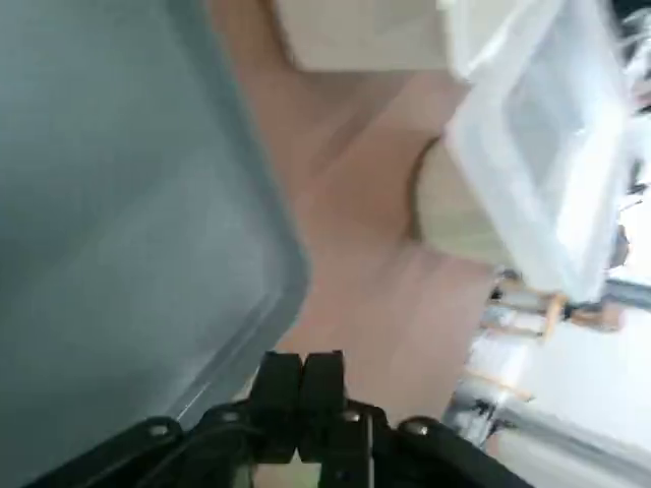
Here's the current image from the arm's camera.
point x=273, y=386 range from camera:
0.12 metres.
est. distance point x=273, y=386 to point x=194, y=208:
0.11 metres.
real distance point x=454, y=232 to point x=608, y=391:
3.47 metres.
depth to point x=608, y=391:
2.99 metres.
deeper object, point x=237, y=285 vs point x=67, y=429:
Point x=237, y=285.
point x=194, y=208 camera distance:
0.20 metres.
